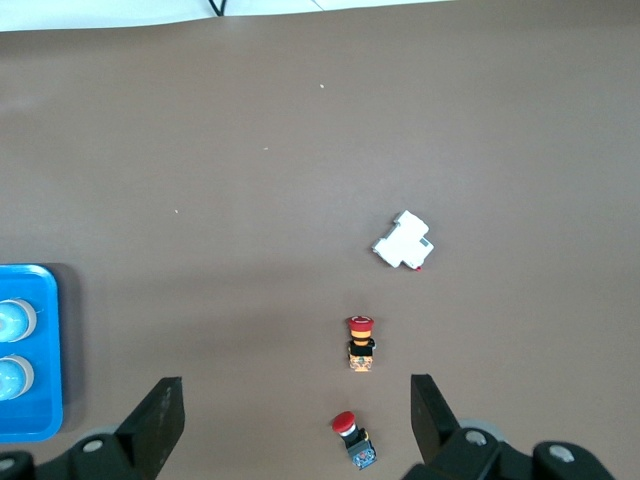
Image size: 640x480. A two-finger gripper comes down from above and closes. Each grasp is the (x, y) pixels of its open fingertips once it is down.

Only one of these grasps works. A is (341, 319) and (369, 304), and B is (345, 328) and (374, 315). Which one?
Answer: B

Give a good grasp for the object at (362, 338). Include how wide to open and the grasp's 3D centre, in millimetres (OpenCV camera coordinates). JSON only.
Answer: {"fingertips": [[342, 343], [379, 342]], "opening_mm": 57, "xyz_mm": [60, 156, 596]}

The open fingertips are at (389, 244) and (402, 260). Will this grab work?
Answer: No

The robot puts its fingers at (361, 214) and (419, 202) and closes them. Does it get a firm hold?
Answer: No

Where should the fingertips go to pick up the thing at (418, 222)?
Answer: [[369, 249], [427, 235]]

